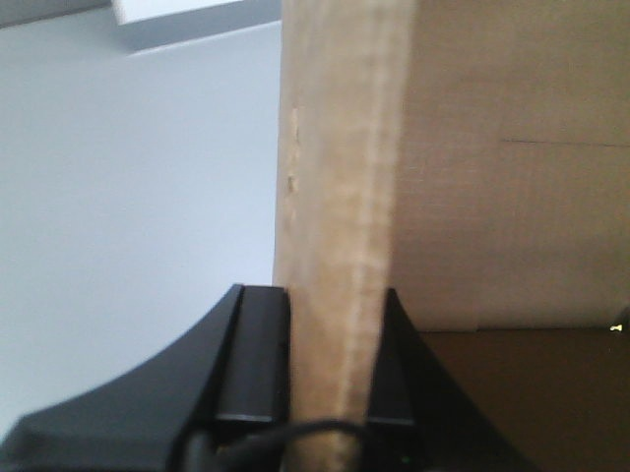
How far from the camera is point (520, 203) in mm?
327

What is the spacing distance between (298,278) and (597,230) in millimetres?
310

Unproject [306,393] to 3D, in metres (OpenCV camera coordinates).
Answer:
(0.000, 0.029, 0.077)

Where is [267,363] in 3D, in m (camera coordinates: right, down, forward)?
(-0.007, 0.026, 0.085)

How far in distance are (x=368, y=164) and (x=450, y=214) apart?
27.9 centimetres

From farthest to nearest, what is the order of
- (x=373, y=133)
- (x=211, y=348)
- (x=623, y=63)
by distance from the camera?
(x=623, y=63) > (x=211, y=348) > (x=373, y=133)

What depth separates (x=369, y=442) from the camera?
2.72 inches

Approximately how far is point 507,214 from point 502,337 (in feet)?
0.28

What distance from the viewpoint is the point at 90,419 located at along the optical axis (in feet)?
0.20

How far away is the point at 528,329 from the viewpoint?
0.34 meters

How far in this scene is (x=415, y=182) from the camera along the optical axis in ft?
1.05

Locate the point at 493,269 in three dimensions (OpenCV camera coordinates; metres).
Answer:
(0.127, 0.038, 0.329)

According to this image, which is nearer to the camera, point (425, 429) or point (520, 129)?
point (425, 429)

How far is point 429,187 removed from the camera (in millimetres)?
323

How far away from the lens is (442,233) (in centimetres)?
32.7

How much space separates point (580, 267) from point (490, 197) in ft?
0.27

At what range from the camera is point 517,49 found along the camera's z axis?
298 mm

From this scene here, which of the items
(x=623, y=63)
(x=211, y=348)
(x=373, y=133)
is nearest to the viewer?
(x=373, y=133)

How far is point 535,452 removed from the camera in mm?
235

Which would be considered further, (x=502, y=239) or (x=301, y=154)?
(x=502, y=239)

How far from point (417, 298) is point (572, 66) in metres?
0.17

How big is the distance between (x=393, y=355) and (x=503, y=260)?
27.3 cm

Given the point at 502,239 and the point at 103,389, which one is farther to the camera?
the point at 502,239
